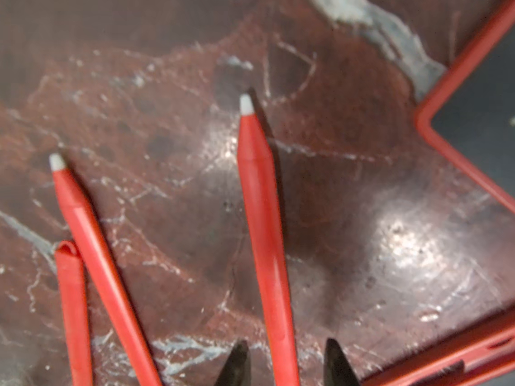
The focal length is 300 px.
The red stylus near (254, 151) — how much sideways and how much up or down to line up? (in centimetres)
0.7 to the left, 6.1 up

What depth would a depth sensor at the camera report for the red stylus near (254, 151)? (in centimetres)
7.3

